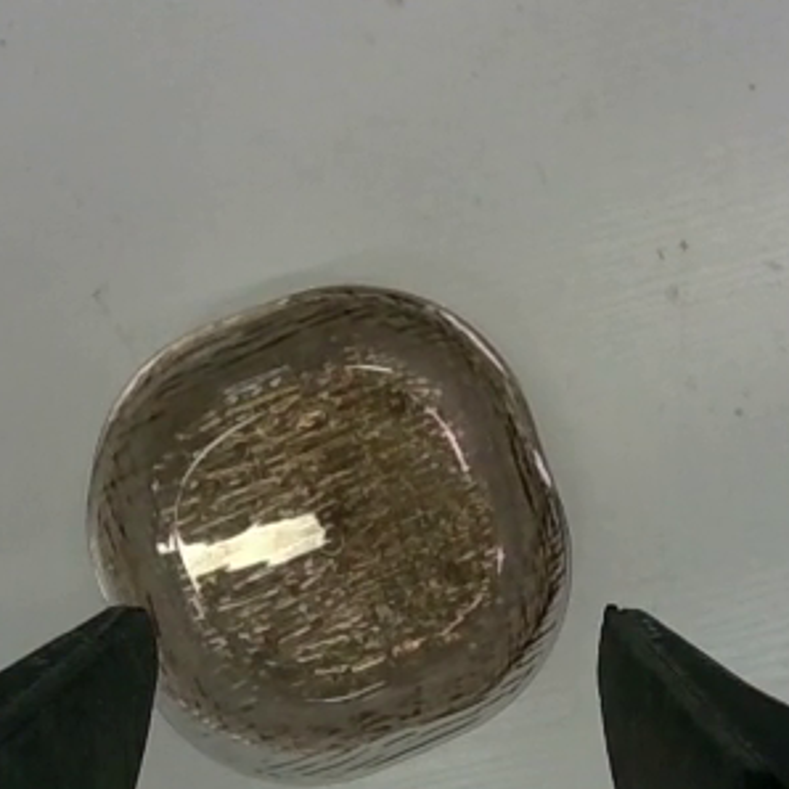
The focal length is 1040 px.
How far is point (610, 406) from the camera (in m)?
0.346
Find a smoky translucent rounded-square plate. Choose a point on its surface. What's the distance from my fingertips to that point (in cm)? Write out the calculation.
Where the fingertips would meet: pixel (371, 634), depth ≈ 14.9 cm
Smoky translucent rounded-square plate: pixel (326, 507), depth ≈ 34.9 cm
Forward = object depth - fingertip depth = 34.9 - 14.9 = 20.0 cm
Right of the fingertips ≈ -2.3 cm
Down from the fingertips ≈ -2.1 cm
Straight-line distance = sqrt(forward^2 + right^2 + down^2) = sqrt(20.0^2 + (-2.3)^2 + (-2.1)^2) = 20.2 cm
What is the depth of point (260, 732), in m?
0.356
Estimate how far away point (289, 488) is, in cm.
34.9
